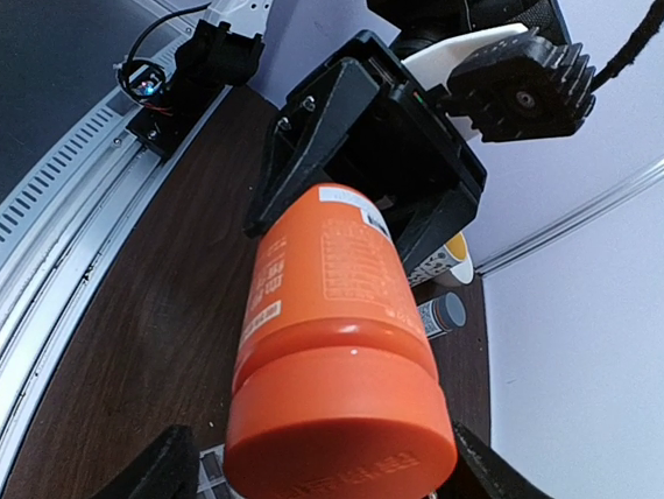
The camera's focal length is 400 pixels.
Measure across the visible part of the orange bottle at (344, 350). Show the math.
Actual size ≈ 4.4 cm
Opposite edges: (239, 350), (430, 350)
Apparent size = 430 − 239 = 191 px
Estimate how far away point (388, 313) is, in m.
0.086
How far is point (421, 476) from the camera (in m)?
0.071
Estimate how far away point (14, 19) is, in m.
0.379
